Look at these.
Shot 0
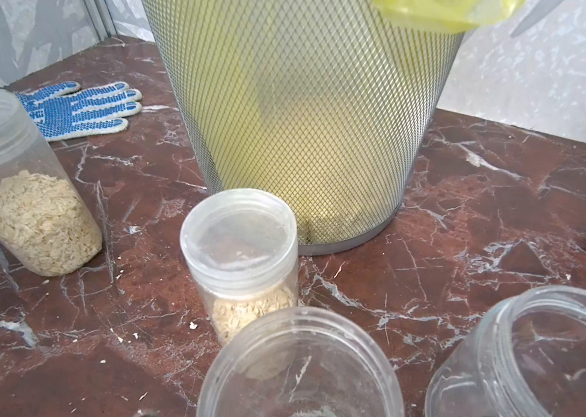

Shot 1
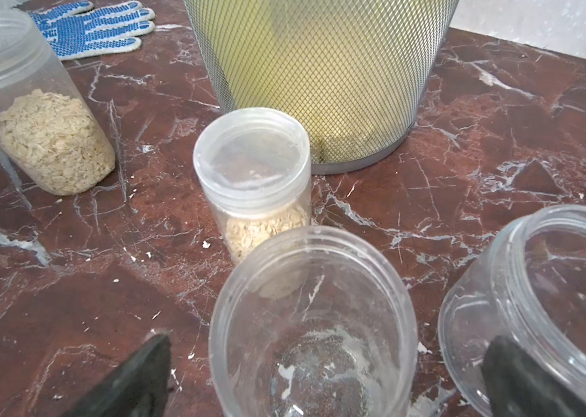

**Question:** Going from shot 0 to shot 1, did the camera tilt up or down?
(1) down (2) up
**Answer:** (1) down

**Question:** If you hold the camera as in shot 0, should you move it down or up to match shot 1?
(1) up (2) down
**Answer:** (2) down

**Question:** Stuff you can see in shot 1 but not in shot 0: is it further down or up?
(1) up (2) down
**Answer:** (2) down

